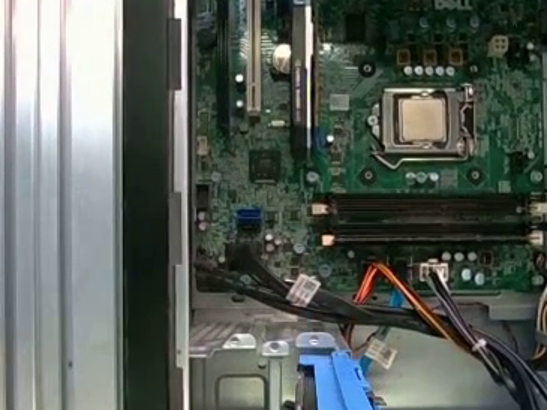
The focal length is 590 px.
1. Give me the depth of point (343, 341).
approx. 13.8 inches
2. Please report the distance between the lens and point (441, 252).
approx. 15.7 inches
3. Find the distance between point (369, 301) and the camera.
approx. 14.8 inches
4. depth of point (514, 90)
approx. 16.2 inches
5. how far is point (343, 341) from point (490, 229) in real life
approx. 5.3 inches
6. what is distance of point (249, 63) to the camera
approx. 16.2 inches
